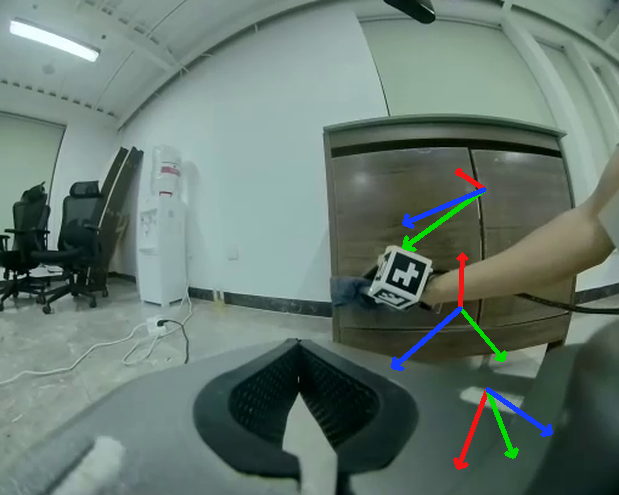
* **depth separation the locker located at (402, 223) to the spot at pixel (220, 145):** 813 mm
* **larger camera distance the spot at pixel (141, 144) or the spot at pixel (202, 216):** the spot at pixel (141, 144)
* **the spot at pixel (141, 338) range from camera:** 598 mm
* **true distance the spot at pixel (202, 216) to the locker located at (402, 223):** 1378 mm
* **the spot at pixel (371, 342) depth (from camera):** 437 mm
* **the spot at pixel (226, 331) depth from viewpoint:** 816 mm
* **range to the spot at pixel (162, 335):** 665 mm
